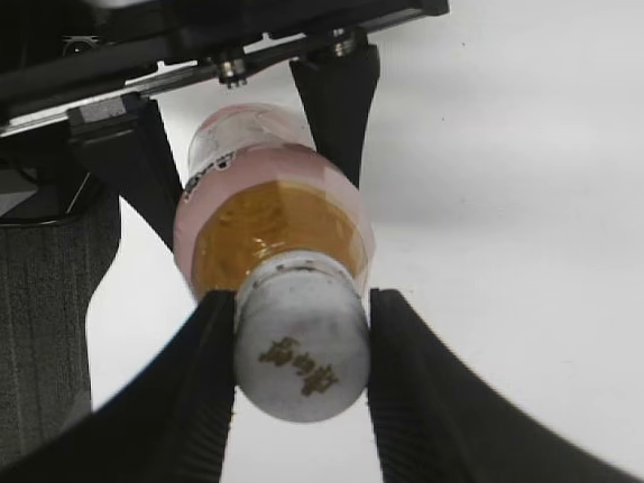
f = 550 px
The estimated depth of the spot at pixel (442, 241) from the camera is 13.9 inches.
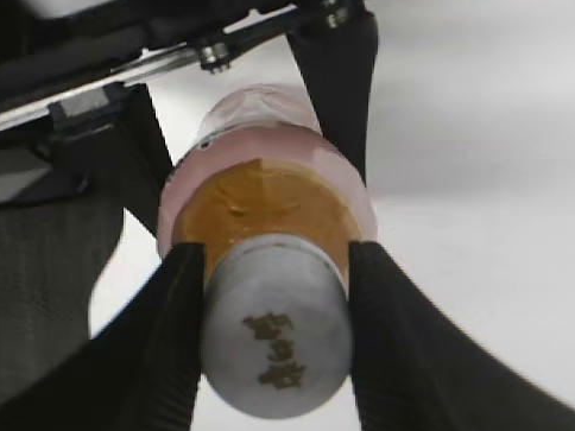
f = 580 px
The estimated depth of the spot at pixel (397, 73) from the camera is 12.3 inches.
